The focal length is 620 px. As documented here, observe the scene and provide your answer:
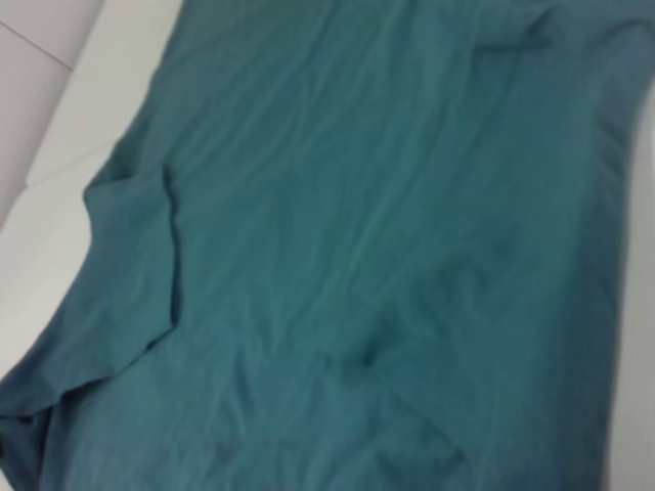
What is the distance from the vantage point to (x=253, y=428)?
31.5 centimetres

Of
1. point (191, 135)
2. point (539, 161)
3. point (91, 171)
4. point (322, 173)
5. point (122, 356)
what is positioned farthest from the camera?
point (91, 171)

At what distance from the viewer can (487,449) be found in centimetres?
22.9

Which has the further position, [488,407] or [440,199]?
[440,199]

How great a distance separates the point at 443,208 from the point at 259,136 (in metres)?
0.200

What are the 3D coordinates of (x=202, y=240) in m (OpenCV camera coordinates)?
(-0.093, -0.005, 0.438)

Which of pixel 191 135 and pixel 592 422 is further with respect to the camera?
pixel 191 135

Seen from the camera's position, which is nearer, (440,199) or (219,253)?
(440,199)

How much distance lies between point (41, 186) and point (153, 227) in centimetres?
37.8

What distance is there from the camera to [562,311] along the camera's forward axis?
0.234 meters

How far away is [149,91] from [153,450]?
411mm

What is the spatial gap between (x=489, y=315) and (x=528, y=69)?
12.5cm

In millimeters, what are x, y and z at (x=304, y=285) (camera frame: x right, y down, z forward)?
(-16, 21, 340)

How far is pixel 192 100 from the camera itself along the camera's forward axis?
0.567 meters

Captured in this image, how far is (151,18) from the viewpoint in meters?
0.780

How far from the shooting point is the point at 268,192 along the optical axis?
40.9 cm

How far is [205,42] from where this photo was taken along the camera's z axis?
24.09 inches

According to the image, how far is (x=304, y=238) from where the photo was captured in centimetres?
36.0

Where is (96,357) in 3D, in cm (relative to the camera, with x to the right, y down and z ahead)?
(-17.4, 8.0, 46.0)

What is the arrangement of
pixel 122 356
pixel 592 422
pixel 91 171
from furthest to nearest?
pixel 91 171
pixel 122 356
pixel 592 422

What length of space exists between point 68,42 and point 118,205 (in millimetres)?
559

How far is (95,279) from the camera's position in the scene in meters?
0.516

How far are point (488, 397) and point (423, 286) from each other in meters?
0.062
